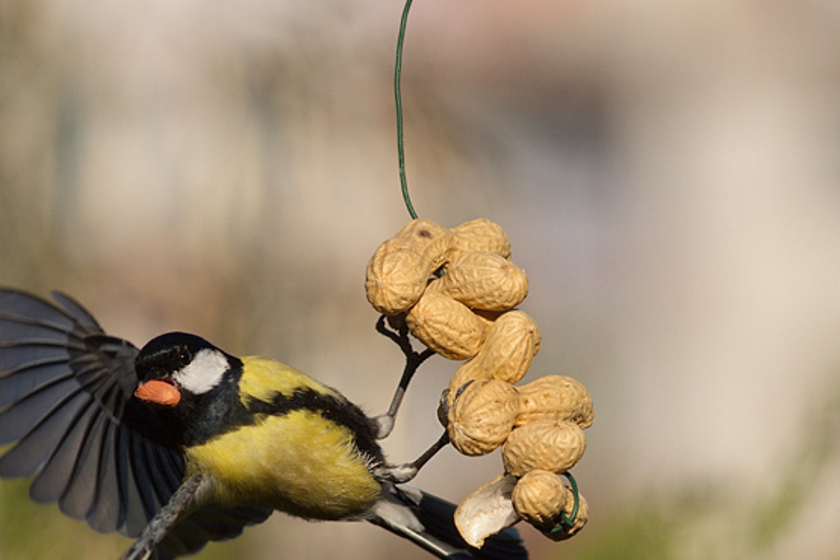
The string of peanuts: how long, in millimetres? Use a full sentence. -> Measured along its longest side, the string of peanuts is about 92 millimeters.
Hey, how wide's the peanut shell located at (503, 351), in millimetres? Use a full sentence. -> The estimated width of the peanut shell located at (503, 351) is 15 millimeters.
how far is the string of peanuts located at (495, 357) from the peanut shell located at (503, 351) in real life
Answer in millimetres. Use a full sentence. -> The segment joining the peanut shell located at (503, 351) and the string of peanuts located at (495, 357) has a length of 3 millimeters.
